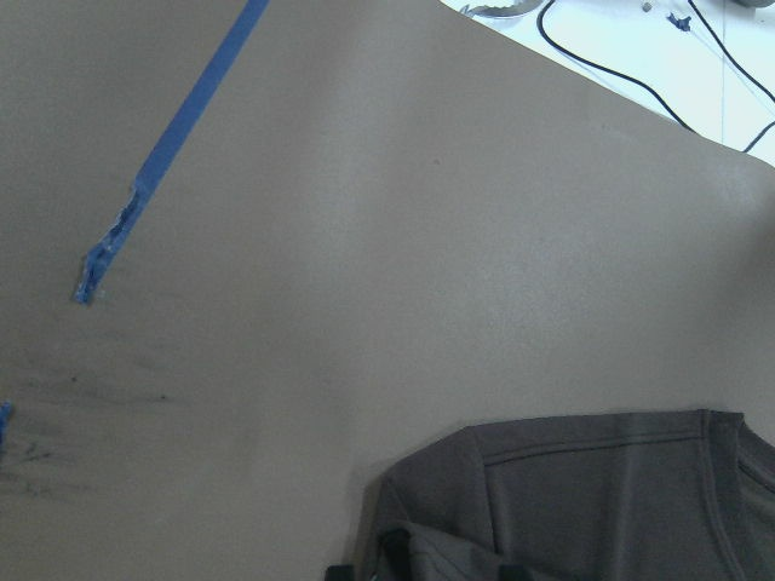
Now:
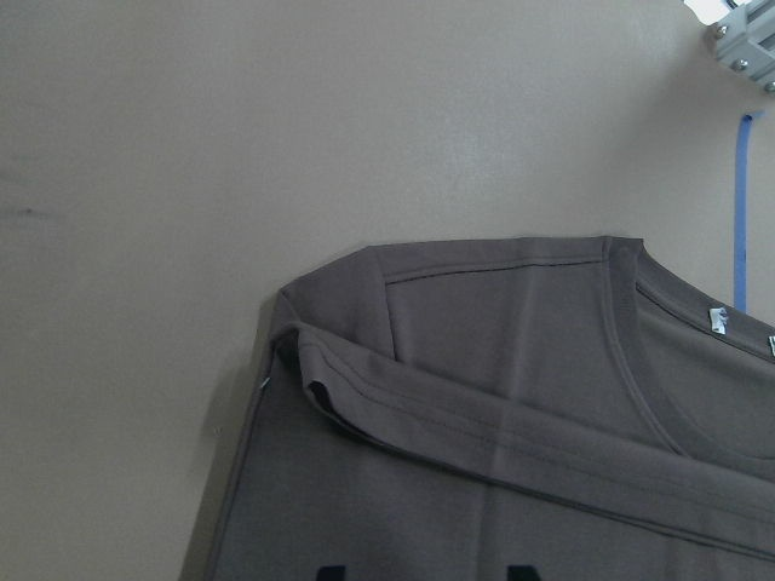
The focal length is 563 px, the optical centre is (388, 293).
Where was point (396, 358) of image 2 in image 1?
[496, 549]
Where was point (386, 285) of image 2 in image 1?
[485, 467]
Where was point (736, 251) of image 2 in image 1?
out of view
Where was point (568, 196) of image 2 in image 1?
[663, 367]
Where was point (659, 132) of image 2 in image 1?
[751, 296]
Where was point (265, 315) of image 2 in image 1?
[369, 499]
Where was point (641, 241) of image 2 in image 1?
[741, 416]
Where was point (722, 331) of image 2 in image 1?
out of view
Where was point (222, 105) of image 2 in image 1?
[335, 289]
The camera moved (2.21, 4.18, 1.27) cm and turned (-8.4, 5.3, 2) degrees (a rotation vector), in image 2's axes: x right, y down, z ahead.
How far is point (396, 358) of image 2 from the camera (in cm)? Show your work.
Same point in image 1: (496, 549)
Lens distortion: small
Corrected for the turn = (496, 549) rotated by (8.4, -5.3, -2) degrees = (445, 450)
Parallax in y = 450 - 358 = 92 px
Pixels from centre = 450 - 293 = 157 px
Depth = (focal length × move down - pixels from centre × move ahead) / parallax = (563 × 4.18 - 157 × 1.27) / 92 = (2353.34 - 199.39) / 92 = 2153.95 / 92 = 23.4 cm
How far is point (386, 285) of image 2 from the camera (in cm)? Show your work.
Same point in image 1: (485, 467)
Lens distortion: small
Corrected for the turn = (485, 467) rotated by (8.4, -5.3, -2) degrees = (434, 376)
Parallax in y = 376 - 285 = 91 px
Pixels from centre = 376 - 293 = 83 px
Depth = (focal length × move down - pixels from centre × move ahead) / parallax = (563 × 4.18 - 83 × 1.27) / 91 = (2353.34 - 105.41) / 91 = 2247.93 / 91 = 24.7 cm
